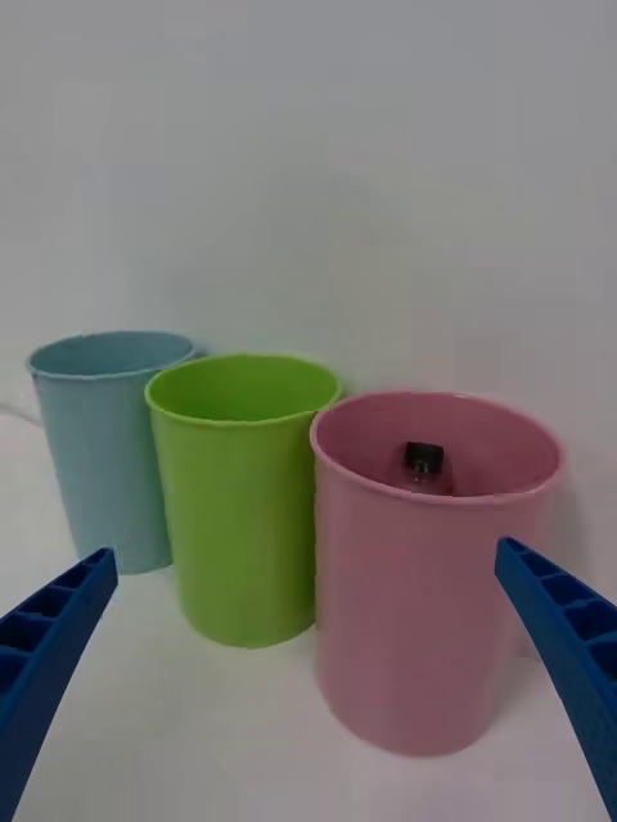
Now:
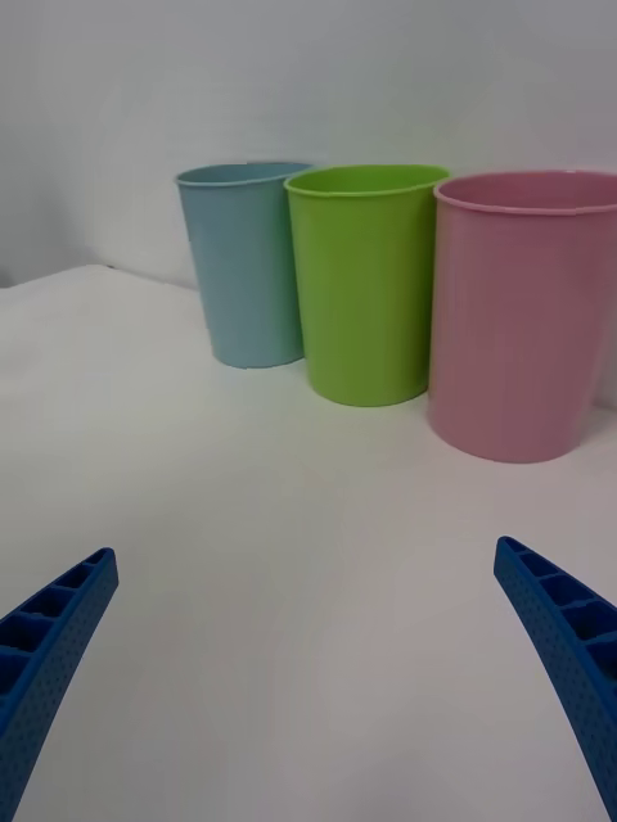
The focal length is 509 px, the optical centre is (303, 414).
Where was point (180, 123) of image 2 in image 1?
[65, 279]
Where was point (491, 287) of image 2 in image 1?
[375, 564]
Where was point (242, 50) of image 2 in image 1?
[127, 221]
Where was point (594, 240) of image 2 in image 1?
[493, 531]
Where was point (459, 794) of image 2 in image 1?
out of view
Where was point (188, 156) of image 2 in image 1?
[73, 311]
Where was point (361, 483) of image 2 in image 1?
[217, 798]
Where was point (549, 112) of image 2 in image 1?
[444, 337]
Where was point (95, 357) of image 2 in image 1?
out of view
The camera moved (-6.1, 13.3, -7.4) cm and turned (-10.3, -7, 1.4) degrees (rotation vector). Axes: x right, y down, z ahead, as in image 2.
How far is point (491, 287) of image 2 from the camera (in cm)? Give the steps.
In image 1: (375, 564)
Lens distortion: small
Without the rotation = (375, 564) rotated by (10.3, 7, -1.4) degrees = (439, 468)
Shift in y = 468 - 287 = 181 px
Pixels from centre = 468 - 414 = 54 px
Depth = (focal length × move down - pixels from centre × move ahead) / shift = (509 × 13.3 - 54 × (-7.4)) / 181 = (6769.7 - (-399.6)) / 181 = 7169.3 / 181 = 39.6 cm
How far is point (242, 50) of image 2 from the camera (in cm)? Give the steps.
In image 1: (127, 221)
Lens distortion: too large to triangulate
Estimated depth ≈ 60.8 cm
